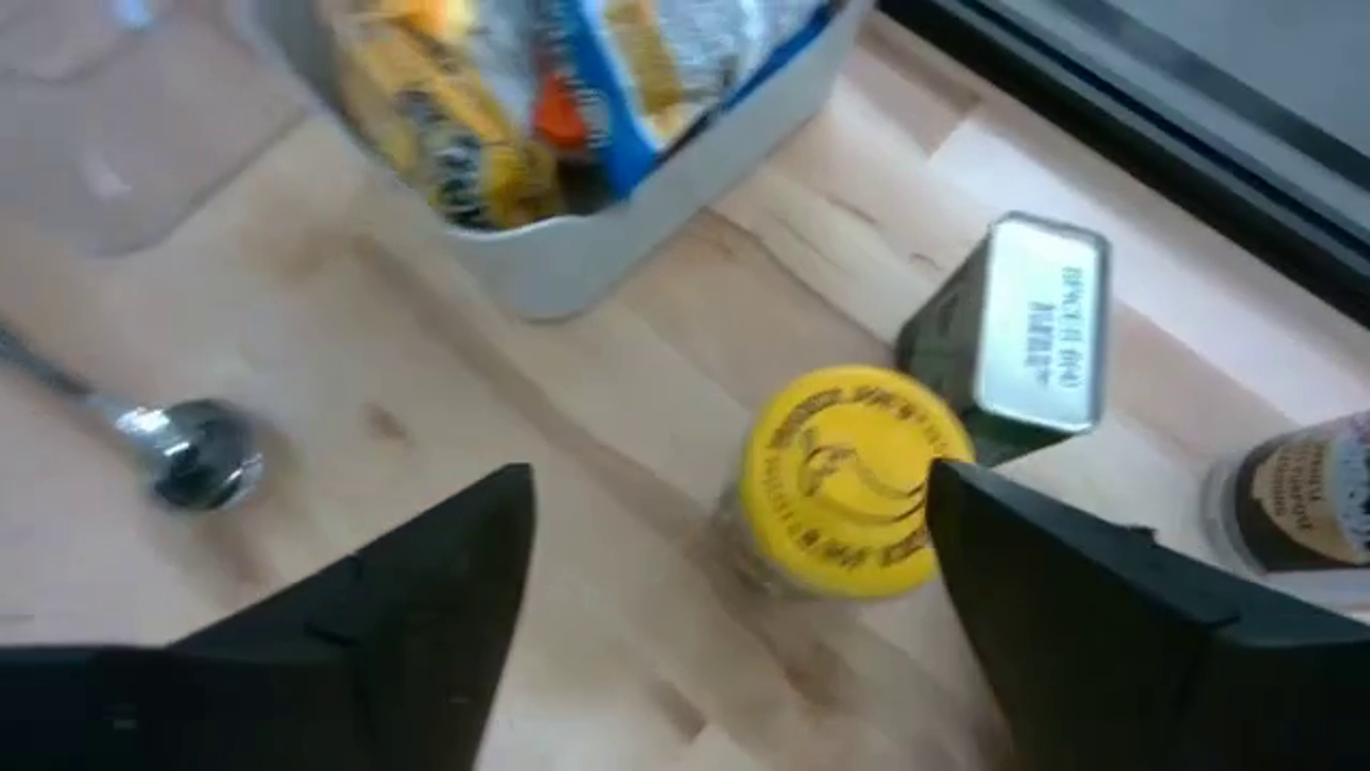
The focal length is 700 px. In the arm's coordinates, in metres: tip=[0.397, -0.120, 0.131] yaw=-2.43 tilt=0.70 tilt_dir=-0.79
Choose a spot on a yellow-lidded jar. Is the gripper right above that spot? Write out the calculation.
Yellow-lidded jar: pixel (842, 482)
Going straight down, the gripper lands at: (744, 526)
Offset right in the picture ≈ 0.019 m
Offset up in the picture ≈ 0.009 m
Picture right, in the arm's axes = (cos(yaw), sin(yaw)) = (cos(-2.43), sin(-2.43)) = (-0.757, -0.653)
Picture up, in the arm's axes = (-sin(yaw), cos(yaw)) = (0.653, -0.757)
Move = offset right · picture right + offset up · picture up = 0.019 · (-0.757, -0.653) + 0.009 · (0.653, -0.757) = (-0.009, -0.019) m
Target = tip + move = (0.397, -0.120) + (-0.009, -0.019) = (0.388, -0.139) m
Length of the move = √((-0.009)² + (-0.019)²) = 0.021 m
Lined up (within 0.02 m)? 0.021 ≥ 0.02, so no
